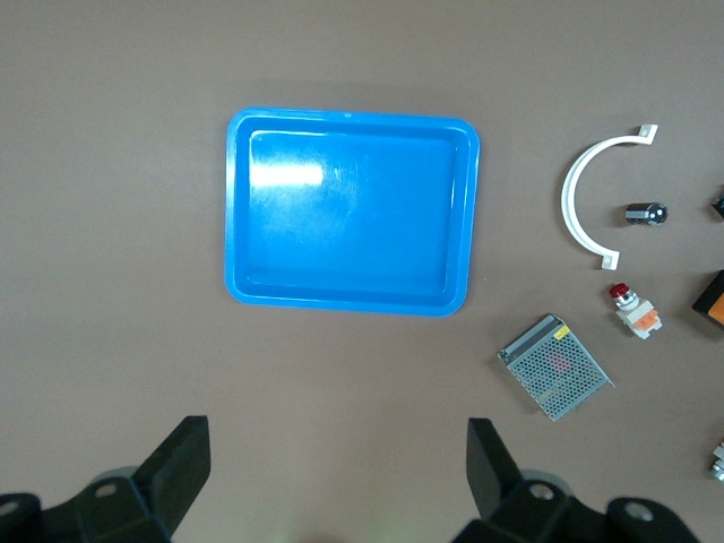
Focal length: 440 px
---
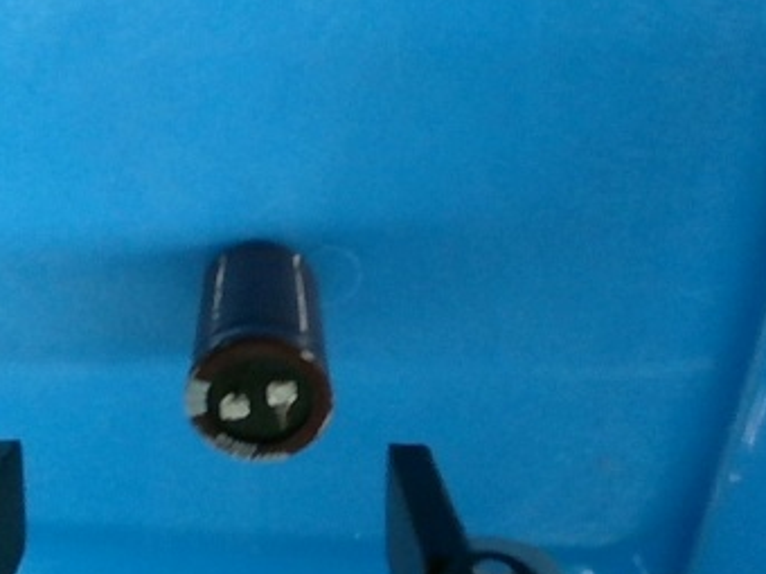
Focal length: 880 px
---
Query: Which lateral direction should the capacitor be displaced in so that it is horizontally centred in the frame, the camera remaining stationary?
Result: right
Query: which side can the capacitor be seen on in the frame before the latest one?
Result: right
